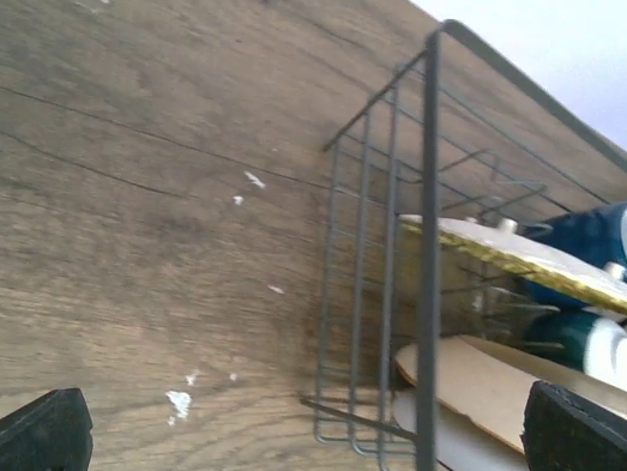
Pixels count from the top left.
Q: Need depth of the point at x=252, y=145 from the camera. In cm, please. Number only.
A: 30.6
Q: Need depth of the point at x=116, y=382 from the camera. In cm, please. Number only.
A: 22.5
Q: Need depth of the point at x=498, y=182 from the camera. In cm, please. Number only.
A: 47.9
Q: Need depth of the point at x=103, y=149 from the camera. In cm, please. Number only.
A: 24.7
Q: Need depth of the point at x=71, y=444 from the camera. In cm, please. Number only.
A: 8.6
